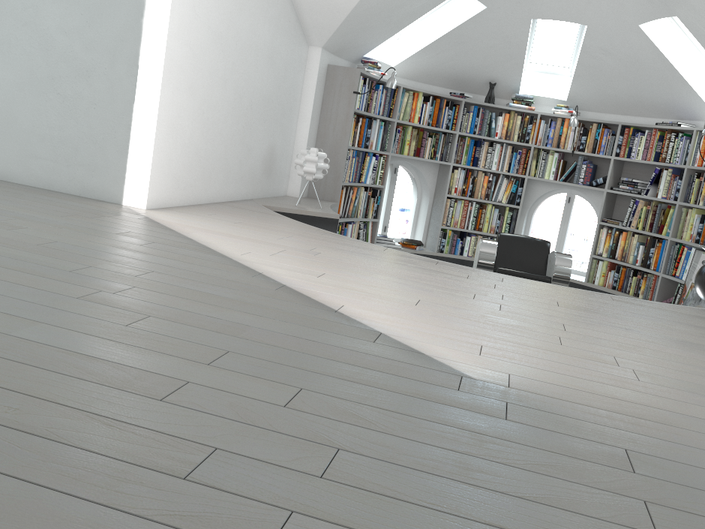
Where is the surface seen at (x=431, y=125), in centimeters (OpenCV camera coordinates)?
(94, -165, 784)

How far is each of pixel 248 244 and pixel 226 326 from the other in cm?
150

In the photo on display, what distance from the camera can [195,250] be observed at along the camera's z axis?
3140 millimetres

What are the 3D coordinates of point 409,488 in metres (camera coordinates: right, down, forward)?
(0.11, 0.42, 1.25)

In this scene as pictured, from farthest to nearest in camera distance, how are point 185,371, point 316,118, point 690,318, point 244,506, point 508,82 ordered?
point 508,82 > point 316,118 > point 690,318 > point 185,371 > point 244,506

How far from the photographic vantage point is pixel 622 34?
6.70m

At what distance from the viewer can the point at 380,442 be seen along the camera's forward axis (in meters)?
1.43

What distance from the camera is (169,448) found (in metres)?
1.25

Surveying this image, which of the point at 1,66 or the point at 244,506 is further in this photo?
the point at 1,66

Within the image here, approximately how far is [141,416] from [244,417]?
21cm

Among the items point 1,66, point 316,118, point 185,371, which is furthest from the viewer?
point 316,118

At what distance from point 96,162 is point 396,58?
169 inches

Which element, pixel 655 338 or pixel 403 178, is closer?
pixel 655 338

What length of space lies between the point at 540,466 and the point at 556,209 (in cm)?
3099

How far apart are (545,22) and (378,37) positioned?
49.6ft

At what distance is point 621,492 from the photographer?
1.38m

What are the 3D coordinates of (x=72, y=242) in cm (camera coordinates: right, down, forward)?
(-120, -9, 286)

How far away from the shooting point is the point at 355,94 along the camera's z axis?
662 centimetres

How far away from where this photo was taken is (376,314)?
250 centimetres

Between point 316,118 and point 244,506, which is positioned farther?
point 316,118

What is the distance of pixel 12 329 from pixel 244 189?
156 inches

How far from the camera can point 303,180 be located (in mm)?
6662

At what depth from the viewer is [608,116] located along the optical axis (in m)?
7.89
